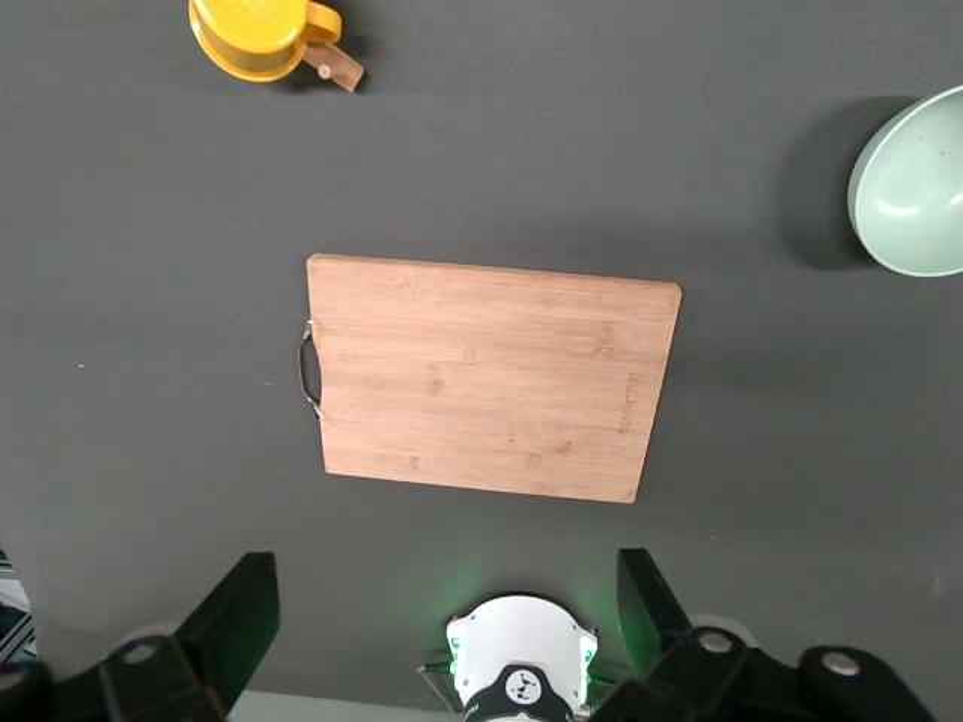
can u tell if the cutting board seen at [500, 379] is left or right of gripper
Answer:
right
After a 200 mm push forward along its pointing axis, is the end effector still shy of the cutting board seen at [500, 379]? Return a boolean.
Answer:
True
